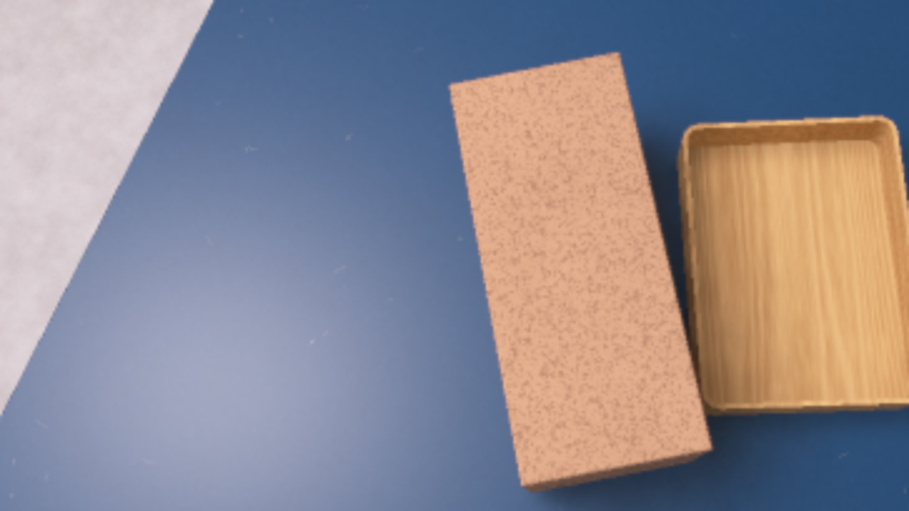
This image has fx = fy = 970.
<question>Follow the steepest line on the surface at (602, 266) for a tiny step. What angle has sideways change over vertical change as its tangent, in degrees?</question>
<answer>90</answer>
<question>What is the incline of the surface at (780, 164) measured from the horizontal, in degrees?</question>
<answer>0</answer>
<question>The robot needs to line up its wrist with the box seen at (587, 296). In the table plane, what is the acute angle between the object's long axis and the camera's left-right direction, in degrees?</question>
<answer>81</answer>
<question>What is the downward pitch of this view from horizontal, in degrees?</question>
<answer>73</answer>
